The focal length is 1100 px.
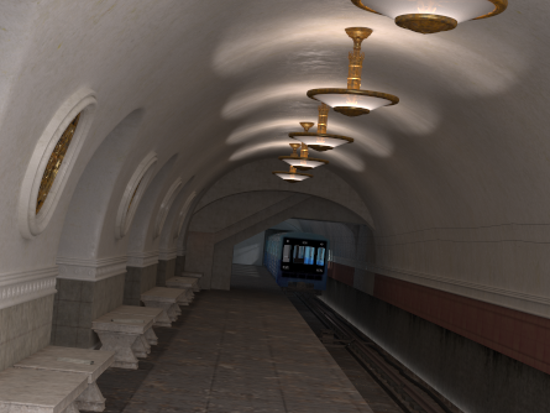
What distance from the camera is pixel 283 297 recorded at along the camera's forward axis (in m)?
32.3

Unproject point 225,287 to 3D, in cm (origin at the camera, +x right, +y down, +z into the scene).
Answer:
(-152, 248, 3353)

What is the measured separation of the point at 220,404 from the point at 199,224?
2156 cm

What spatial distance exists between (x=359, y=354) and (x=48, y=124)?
68.4 feet

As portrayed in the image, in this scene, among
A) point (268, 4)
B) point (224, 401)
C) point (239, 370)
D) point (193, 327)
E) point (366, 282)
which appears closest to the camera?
point (268, 4)

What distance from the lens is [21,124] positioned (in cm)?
694

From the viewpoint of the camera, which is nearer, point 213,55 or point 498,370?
point 213,55

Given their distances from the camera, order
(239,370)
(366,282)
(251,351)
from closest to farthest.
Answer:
(239,370) < (251,351) < (366,282)

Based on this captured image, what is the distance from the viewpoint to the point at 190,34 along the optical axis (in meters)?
9.75

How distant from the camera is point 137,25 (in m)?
8.06

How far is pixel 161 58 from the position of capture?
386 inches

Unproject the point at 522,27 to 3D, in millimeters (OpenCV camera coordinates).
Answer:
(2219, -1606, 9999)

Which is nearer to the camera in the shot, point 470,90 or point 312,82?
point 470,90

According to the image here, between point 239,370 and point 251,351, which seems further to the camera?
point 251,351

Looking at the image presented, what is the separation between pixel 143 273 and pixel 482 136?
694 cm

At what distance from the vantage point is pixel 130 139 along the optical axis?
12.0 metres

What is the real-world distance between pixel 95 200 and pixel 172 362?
2404 mm

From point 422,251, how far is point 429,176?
165 inches

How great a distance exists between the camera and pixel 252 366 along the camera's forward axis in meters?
14.0

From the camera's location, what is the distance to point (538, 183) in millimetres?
13576

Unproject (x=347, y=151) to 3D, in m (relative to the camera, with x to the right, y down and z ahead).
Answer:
(1.64, -1.24, 24.96)

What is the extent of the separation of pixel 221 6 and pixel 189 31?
0.40 metres

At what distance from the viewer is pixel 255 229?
110 ft
